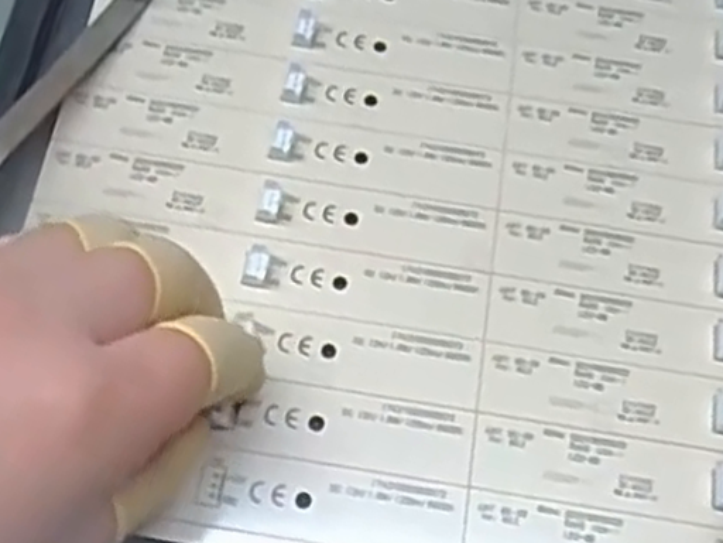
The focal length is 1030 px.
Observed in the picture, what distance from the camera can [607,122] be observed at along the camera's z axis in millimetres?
312

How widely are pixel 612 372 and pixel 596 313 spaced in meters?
0.017

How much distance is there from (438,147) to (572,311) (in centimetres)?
6.2

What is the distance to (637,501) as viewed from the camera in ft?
0.876

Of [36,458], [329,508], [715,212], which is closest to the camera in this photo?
[36,458]

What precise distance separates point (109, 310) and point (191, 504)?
72mm

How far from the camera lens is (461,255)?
291mm

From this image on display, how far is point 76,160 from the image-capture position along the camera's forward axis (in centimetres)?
29.4

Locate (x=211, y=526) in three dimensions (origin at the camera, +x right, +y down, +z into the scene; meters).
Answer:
(-0.037, 0.063, 0.256)

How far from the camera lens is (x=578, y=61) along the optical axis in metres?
0.320

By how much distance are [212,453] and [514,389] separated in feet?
0.267

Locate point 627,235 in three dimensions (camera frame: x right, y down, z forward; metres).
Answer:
(0.076, -0.010, 0.297)

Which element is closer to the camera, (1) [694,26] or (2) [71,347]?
(2) [71,347]

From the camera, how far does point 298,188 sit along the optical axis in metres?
0.295

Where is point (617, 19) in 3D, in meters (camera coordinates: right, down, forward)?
(0.080, -0.079, 0.326)

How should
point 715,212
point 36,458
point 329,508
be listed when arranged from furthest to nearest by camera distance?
point 715,212 > point 329,508 > point 36,458

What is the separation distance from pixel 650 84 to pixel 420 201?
83 millimetres

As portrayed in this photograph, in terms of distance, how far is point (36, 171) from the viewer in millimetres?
291

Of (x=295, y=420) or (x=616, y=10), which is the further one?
(x=616, y=10)

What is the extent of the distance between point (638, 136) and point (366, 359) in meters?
0.109

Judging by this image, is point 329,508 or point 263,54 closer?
point 329,508

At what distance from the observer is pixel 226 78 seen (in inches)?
12.18

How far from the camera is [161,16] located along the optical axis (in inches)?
12.44
